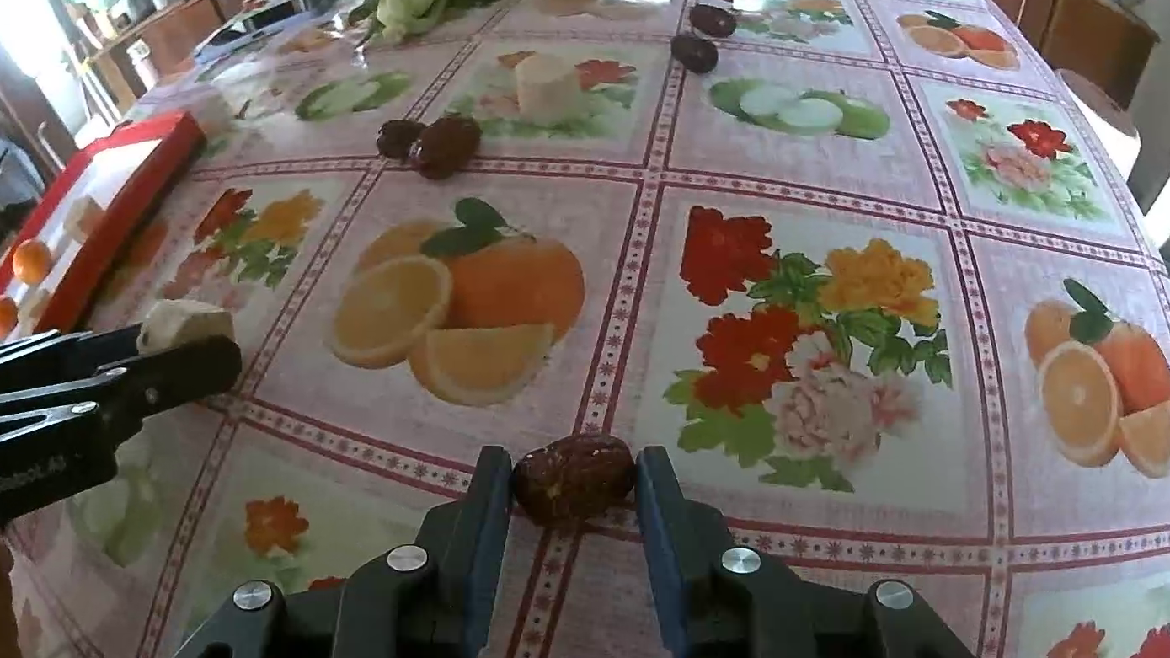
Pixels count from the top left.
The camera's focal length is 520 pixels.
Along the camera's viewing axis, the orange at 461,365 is 6.0 inches out.
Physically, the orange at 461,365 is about 1.6 inches in length.
